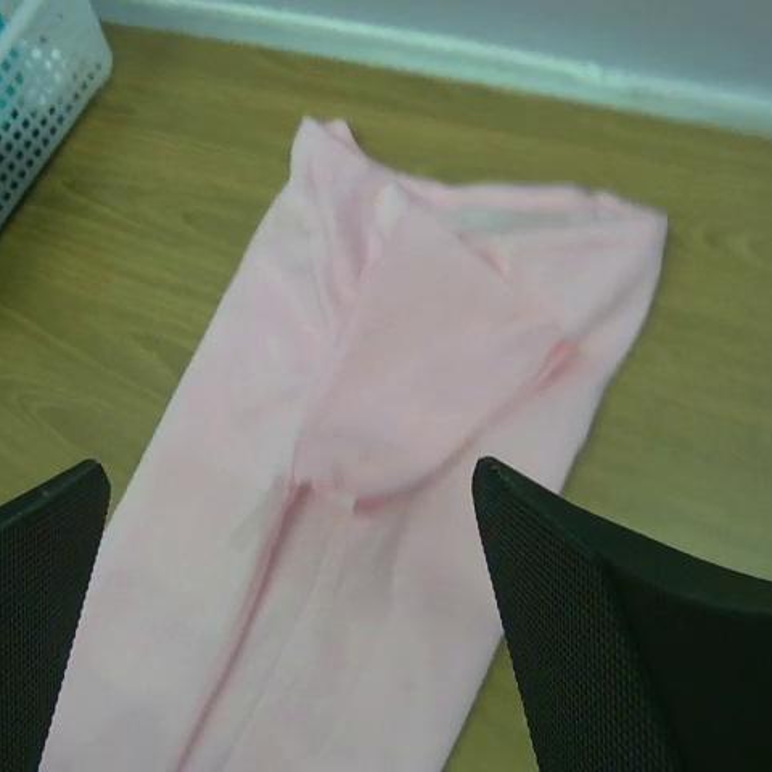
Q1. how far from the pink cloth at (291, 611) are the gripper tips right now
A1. ~22.8 cm.

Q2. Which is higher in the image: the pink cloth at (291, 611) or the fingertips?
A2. The fingertips.

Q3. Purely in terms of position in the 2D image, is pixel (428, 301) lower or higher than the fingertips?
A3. Higher.

